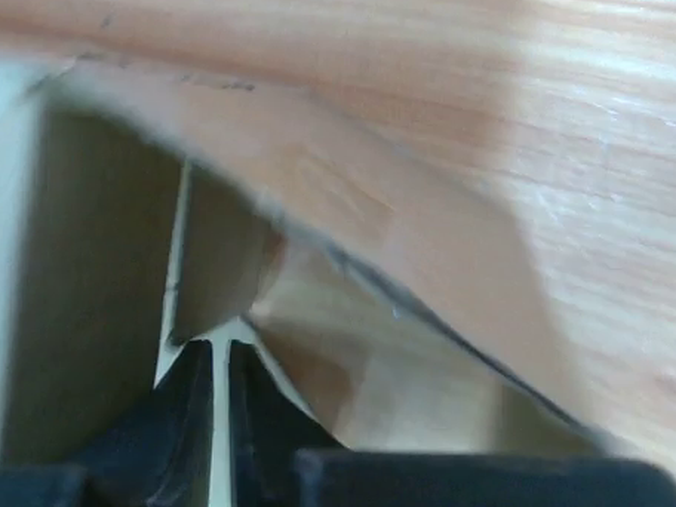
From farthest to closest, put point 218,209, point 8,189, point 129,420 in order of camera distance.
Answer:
1. point 218,209
2. point 129,420
3. point 8,189

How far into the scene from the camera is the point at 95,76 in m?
0.067

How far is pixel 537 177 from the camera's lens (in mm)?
153

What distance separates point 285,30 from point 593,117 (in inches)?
2.79

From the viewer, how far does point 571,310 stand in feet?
0.521

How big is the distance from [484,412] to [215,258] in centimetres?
8.4

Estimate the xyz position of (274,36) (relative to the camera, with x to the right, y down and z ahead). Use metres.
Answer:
(-0.016, -0.052, 0.155)

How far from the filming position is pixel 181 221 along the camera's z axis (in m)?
0.102

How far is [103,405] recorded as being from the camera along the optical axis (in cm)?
9.2

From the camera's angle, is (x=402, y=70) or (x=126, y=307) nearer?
(x=126, y=307)

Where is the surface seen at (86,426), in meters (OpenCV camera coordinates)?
(-0.037, 0.026, 0.088)

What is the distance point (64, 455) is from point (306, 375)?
9.7 centimetres

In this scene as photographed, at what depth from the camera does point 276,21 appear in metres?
0.154

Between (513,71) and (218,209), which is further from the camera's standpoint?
(513,71)

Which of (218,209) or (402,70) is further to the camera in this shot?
(402,70)

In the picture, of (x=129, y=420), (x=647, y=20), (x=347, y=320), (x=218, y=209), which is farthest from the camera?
(x=347, y=320)

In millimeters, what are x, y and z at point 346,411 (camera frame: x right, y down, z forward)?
(2, 43, 176)

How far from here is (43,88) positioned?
6.2cm

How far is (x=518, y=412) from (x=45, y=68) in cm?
14.1

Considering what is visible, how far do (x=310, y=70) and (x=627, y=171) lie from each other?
7.3cm

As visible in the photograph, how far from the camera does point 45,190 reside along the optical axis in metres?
0.066

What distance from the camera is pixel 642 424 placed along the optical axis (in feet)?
0.532
